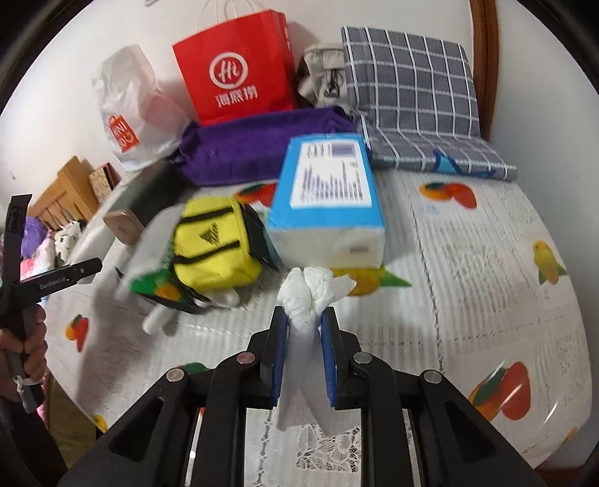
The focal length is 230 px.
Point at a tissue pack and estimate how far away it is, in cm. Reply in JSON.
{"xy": [325, 218], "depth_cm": 16.6}
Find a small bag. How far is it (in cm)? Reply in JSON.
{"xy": [219, 244], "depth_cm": 18.8}
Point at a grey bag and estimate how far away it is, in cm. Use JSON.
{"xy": [321, 73], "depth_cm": 35.7}
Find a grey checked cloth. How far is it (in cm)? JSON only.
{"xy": [410, 87], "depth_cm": 29.5}
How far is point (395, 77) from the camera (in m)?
0.288
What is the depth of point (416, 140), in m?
0.306
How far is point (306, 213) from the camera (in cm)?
17.1
